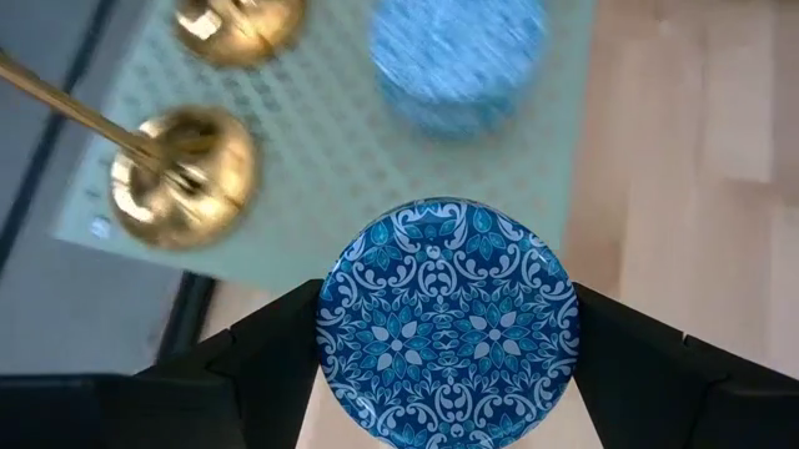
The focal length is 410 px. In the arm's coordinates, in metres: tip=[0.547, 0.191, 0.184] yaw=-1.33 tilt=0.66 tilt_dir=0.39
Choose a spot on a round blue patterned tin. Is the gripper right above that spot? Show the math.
Round blue patterned tin: pixel (446, 331)
Where the gripper would land: (440, 299)
Offset right in the image ≈ 0.002 m
Offset up in the image ≈ -0.009 m
Image right, in the arm's axes = (cos(yaw), sin(yaw)) = (cos(-1.33), sin(-1.33)) = (0.238, -0.971)
Image up, in the arm's axes = (-sin(yaw), cos(yaw)) = (0.971, 0.238)
Move = offset right · image right + offset up · image up = 0.002 · (0.238, -0.971) + (-0.009) · (0.971, 0.238) = (-0.008, -0.004) m
Target = tip + move = (0.547, 0.191) + (-0.008, -0.004) = (0.539, 0.187) m
Length of the move = √((-0.008)² + (-0.004)²) = 0.009 m
Lined up (within 0.02 m)? 0.009 < 0.02, so yes
